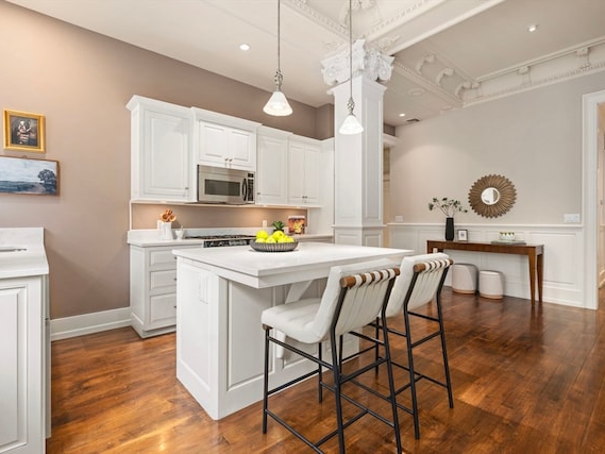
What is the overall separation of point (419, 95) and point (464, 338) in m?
3.52

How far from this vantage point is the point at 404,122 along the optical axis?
19.7ft

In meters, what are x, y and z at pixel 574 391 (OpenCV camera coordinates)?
(1.77, 1.07, 2.09)

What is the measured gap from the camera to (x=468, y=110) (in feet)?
17.1

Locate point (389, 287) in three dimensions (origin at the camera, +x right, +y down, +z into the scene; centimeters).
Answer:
(43, 30, 160)

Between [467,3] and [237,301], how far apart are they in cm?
315

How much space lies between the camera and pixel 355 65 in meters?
3.46

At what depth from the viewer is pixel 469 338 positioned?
9.89 feet

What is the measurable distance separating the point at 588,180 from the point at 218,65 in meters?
4.84

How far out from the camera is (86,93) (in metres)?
3.25

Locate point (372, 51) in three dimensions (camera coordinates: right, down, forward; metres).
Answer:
(0.76, -1.90, 3.47)

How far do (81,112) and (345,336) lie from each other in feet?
11.0

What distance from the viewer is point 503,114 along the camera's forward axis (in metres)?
4.83

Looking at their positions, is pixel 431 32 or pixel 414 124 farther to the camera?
pixel 414 124

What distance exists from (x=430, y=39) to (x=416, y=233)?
3199 millimetres

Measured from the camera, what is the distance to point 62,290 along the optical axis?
3.12 m

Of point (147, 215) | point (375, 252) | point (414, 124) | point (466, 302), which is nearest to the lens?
point (375, 252)

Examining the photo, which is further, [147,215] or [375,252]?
[147,215]

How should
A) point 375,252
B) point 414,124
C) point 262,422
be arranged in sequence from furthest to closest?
1. point 414,124
2. point 375,252
3. point 262,422

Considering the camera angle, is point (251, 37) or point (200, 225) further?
point (200, 225)

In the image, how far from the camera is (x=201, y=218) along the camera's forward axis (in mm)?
4071

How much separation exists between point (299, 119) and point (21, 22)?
3356 mm

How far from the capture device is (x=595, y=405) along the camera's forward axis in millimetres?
1933
